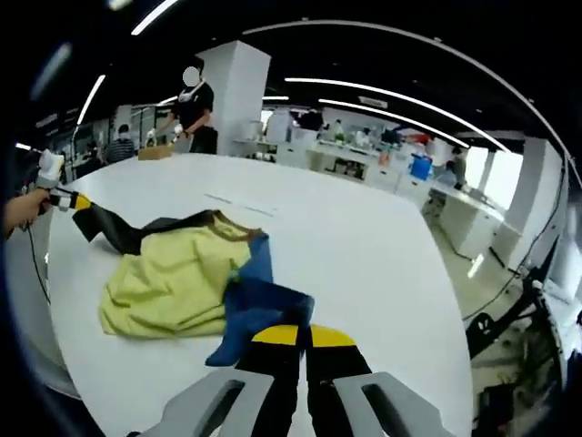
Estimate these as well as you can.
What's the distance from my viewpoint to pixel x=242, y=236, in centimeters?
38.2 cm
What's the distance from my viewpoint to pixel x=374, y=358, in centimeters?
19.6 cm
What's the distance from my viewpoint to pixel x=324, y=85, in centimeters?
450.1 cm
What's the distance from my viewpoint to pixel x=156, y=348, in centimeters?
15.5 cm
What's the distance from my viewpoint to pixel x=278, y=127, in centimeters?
231.7 cm
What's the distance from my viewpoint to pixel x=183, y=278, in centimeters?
26.1 cm
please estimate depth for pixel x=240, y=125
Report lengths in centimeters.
275.3 cm
